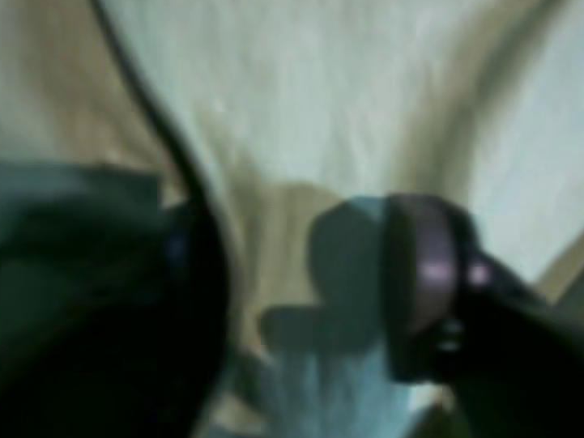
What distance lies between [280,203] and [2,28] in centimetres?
7.3

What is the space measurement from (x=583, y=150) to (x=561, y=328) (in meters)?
0.11

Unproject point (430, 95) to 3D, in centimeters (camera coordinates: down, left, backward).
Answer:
(-3.7, -4.1, -13.1)

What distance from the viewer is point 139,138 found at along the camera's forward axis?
0.360 ft

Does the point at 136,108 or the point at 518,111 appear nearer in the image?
the point at 136,108

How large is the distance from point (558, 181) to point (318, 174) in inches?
3.46

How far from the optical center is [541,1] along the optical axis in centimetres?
13.6

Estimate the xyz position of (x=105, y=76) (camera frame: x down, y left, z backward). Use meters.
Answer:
(-0.033, 0.043, -0.107)

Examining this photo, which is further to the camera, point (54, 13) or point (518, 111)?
point (518, 111)

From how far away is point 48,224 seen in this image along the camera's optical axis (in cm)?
9.9

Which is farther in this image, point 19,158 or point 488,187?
point 488,187

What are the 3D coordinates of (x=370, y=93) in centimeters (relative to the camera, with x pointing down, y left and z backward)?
(-3.5, -2.3, -12.6)

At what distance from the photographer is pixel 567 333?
6.5cm

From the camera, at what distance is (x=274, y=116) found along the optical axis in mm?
120

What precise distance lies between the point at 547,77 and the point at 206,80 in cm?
10.7

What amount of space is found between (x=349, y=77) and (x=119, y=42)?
0.06m

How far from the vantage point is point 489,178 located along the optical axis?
0.14m

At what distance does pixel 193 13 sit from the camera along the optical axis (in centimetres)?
11.2

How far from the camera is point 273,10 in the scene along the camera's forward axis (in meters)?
0.12

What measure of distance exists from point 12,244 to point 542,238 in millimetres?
156

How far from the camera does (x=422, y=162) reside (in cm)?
13.2
